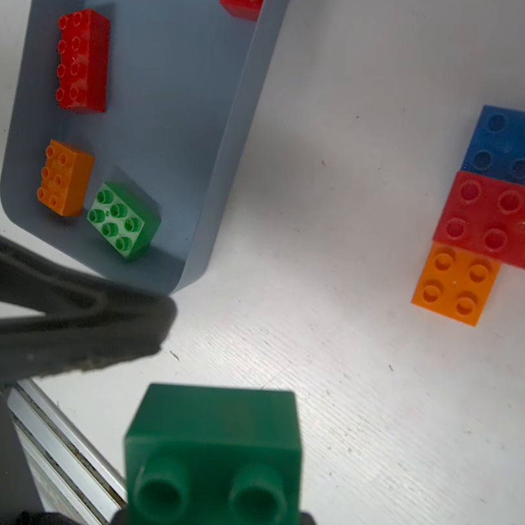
How wide is the bright green brick near <124, 219> where the fingers would close on it in centimetres? Just the number.
3.6

The bright green brick near <124, 219> — how long is it in centimetres? Just the number.
5.3

Which object has the greater depth, the long red brick near <83, 60> or the blue square brick near <511, 147>?
long red brick

Quick check: how far is the orange square brick near <454, 284> from the tray near <170, 68> in centimetres? Just the number.
22.6

Which object lies further away from the lens, the bright green brick near <124, 219> or the raised dark green brick near <213, 507>?
bright green brick

